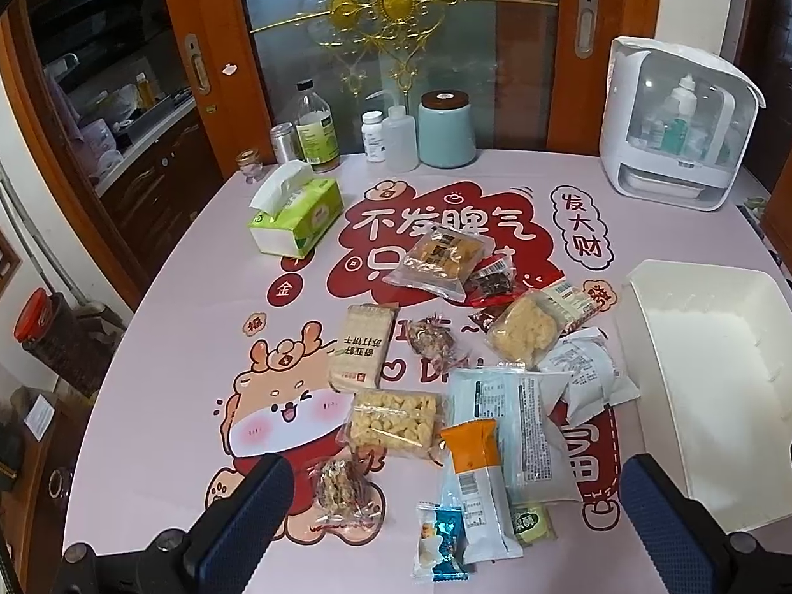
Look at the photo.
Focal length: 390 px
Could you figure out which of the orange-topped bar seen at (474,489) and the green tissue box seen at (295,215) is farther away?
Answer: The green tissue box
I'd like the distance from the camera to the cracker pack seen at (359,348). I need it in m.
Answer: Approximately 0.441 metres
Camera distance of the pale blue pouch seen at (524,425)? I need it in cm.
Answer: Approximately 35.8 centimetres
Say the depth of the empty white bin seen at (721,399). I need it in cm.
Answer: Approximately 39.7 centimetres
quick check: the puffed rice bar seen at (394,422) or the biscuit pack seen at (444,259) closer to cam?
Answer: The puffed rice bar
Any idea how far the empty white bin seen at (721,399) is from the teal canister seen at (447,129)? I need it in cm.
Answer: Approximately 60.7 centimetres
